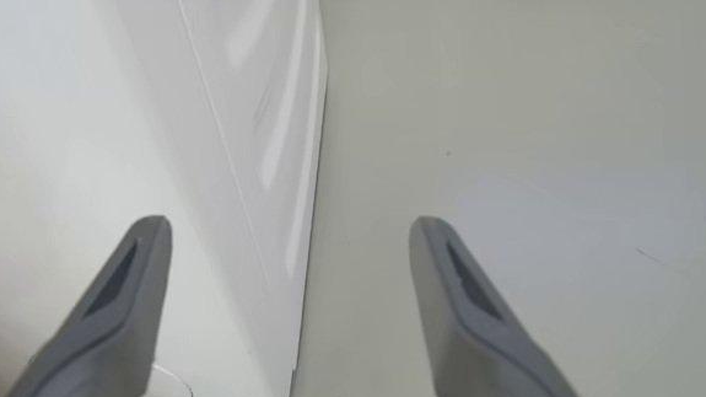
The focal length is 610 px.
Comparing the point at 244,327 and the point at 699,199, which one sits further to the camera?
the point at 699,199

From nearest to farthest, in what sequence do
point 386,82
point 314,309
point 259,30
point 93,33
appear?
point 93,33 → point 259,30 → point 314,309 → point 386,82

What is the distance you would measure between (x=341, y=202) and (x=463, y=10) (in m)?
0.315

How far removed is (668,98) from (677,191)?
113 millimetres

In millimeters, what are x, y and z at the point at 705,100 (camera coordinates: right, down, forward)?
(318, -91, 578)

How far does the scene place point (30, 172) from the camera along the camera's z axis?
0.214 metres

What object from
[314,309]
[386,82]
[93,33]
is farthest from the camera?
[386,82]

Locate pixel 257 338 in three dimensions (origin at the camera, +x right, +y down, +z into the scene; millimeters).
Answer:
(-50, 72, 315)

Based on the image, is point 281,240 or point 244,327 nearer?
point 244,327

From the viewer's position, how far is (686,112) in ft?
1.872

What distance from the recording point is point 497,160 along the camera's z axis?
21.81 inches

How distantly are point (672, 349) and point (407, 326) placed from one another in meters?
0.171

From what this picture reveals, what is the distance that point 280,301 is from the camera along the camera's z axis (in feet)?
1.246

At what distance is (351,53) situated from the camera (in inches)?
26.52

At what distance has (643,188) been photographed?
0.520 m

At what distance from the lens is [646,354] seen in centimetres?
42.9

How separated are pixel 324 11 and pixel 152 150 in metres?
0.576

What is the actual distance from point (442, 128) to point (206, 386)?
0.340 m

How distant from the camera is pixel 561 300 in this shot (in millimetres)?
462

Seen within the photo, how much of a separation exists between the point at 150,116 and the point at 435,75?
0.477m

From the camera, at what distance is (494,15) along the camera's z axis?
69.2 centimetres

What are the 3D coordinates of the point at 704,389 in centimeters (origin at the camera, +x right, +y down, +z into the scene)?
(21.5, 11.6, 41.1)
